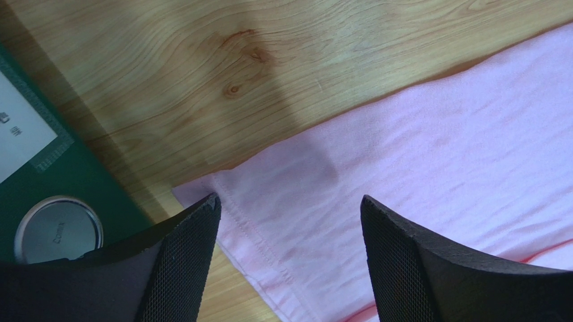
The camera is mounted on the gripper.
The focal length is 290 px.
If the image is covered over from the top downward, is the round silver cap located at (x=58, y=229) hidden before the green book located at (x=47, y=171)?
no
Would the green book located at (x=47, y=171) be on the left or right hand side of a person looking over the camera's shoulder?
left
